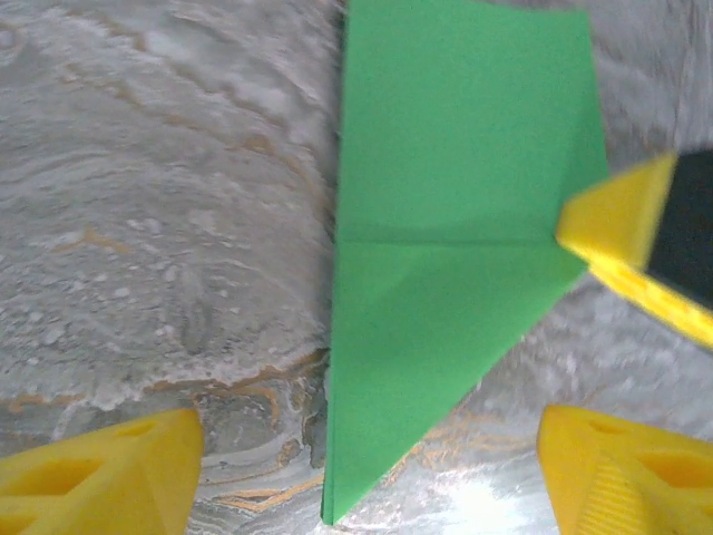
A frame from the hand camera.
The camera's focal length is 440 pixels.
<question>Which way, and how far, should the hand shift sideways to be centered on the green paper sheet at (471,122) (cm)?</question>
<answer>Right: 4.0 cm</answer>
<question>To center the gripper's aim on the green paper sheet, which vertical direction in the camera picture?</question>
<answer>Up</answer>
